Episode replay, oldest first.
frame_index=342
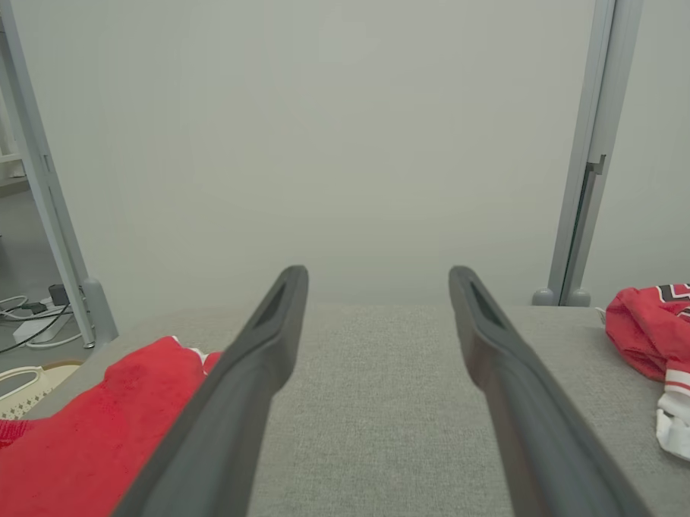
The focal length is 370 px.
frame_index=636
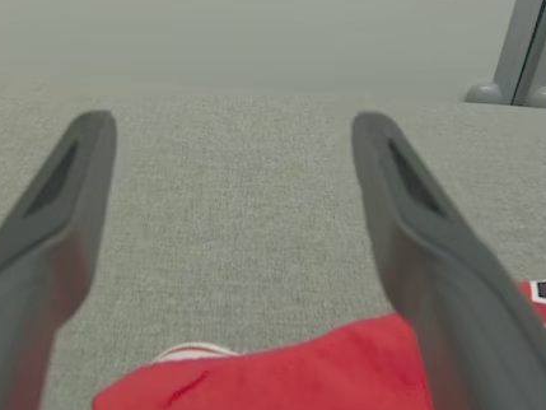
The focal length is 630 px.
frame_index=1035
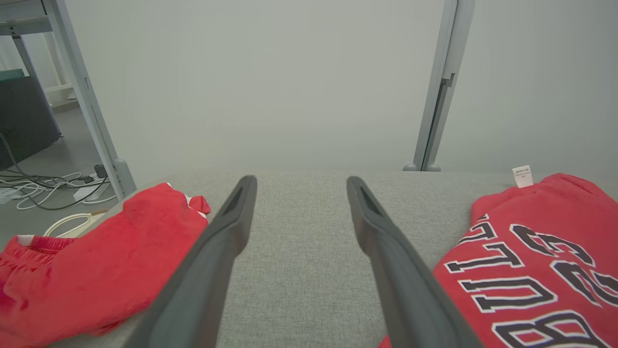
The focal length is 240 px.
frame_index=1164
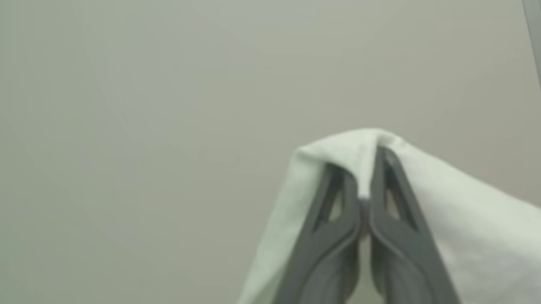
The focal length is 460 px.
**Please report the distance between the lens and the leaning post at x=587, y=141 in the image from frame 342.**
Looks like 57.6 cm.

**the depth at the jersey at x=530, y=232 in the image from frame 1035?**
Looks like 22.8 cm.

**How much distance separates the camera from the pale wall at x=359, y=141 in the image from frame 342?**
Somewhere near 63.9 cm.

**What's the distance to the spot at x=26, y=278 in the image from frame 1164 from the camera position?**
43.7 cm.

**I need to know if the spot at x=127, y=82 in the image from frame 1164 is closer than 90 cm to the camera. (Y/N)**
Y.

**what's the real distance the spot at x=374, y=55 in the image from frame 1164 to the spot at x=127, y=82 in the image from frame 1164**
They're about 22.2 cm apart.

